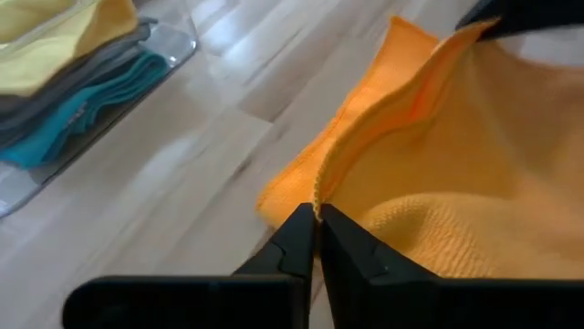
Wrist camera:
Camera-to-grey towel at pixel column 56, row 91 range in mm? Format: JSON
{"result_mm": 219}
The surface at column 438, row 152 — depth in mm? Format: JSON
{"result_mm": 183}
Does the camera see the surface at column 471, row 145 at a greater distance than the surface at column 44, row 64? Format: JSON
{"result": false}
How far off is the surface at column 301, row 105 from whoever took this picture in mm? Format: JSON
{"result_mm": 228}
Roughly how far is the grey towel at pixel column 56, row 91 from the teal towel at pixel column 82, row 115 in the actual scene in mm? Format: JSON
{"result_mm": 24}
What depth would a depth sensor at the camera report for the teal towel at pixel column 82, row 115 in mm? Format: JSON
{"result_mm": 225}
